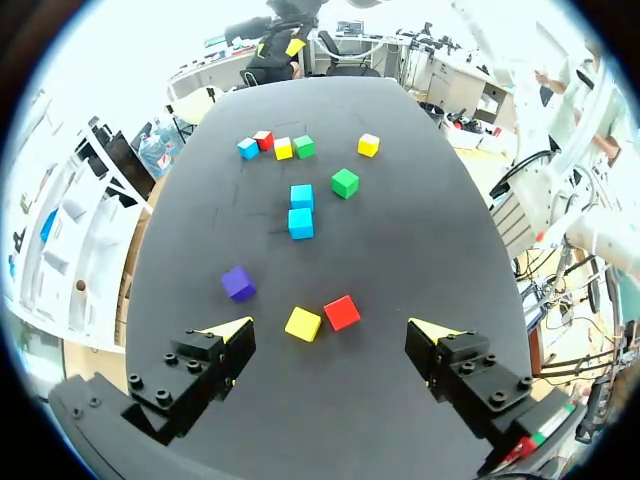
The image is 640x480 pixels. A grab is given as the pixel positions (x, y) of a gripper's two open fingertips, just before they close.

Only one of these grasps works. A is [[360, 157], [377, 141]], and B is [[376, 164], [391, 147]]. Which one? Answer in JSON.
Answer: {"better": "A", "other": "misses"}

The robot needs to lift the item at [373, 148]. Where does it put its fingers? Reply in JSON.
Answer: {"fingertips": [[355, 144], [381, 153]]}

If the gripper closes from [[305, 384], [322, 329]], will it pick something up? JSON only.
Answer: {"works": false, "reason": "finger_hits_object"}

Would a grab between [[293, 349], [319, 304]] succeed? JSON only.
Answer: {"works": false, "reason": "blocked"}

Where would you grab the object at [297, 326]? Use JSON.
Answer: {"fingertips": [[285, 316], [327, 335]]}

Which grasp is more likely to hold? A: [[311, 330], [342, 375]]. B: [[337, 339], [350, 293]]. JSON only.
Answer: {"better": "B", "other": "misses"}

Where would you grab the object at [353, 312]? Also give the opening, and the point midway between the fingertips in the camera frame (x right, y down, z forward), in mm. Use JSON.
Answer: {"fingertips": [[333, 292], [354, 336]], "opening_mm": 59, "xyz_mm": [16, 82, 237]}

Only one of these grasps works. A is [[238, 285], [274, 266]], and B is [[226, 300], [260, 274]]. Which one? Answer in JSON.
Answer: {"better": "B", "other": "finger_hits_object"}

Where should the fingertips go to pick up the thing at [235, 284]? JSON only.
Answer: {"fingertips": [[226, 297], [258, 275]]}

